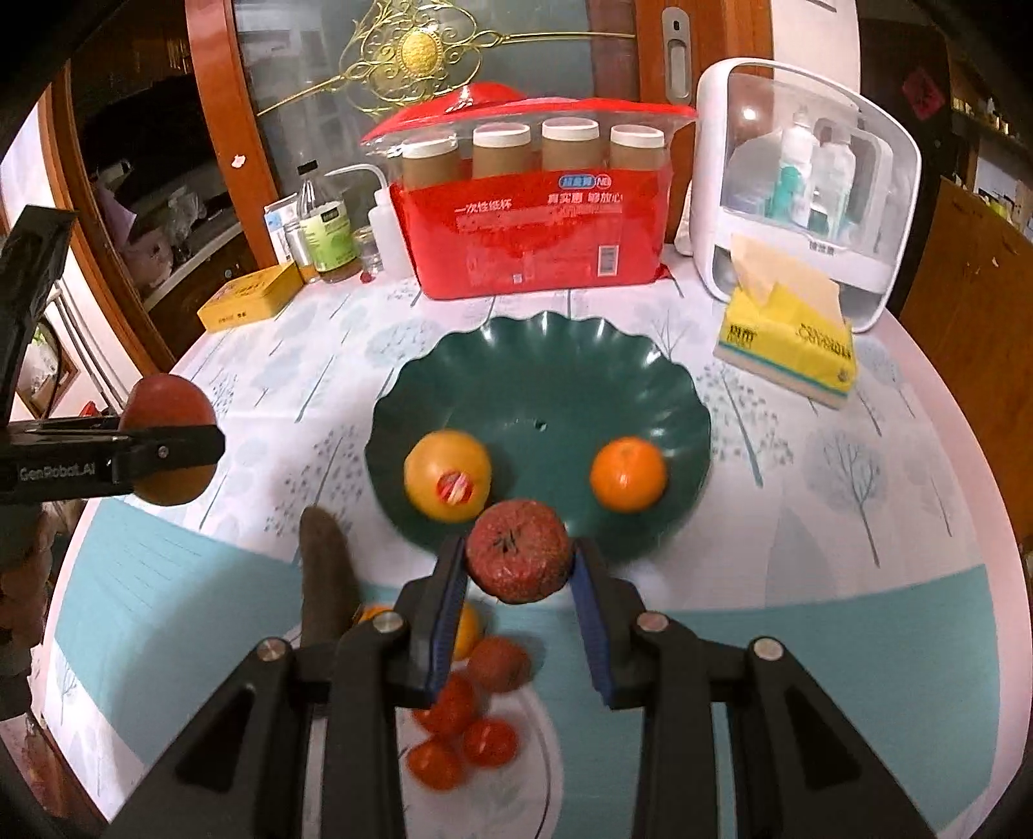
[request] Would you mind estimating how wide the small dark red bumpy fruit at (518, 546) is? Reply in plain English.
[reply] It's about 0.03m across.
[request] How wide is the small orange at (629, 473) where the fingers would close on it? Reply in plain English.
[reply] Probably around 0.05m.
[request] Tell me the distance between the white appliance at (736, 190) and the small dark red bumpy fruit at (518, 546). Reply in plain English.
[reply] Roughly 0.43m.
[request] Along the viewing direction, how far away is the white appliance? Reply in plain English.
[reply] The white appliance sits about 0.31m away.
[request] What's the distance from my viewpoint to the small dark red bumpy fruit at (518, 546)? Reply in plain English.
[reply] About 0.11m from the camera.
